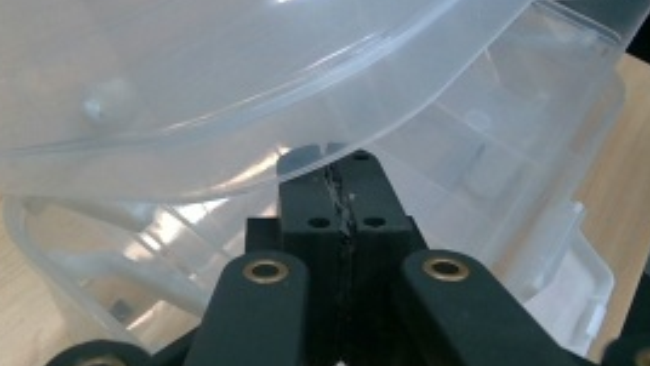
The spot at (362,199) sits 0.095 m from the camera.
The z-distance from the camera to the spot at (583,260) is 0.277 m.
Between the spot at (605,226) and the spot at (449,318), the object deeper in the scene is the spot at (605,226).
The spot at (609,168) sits 0.444 m from the camera.
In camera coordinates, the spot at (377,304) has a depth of 0.087 m.
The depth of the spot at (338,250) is 0.088 m.
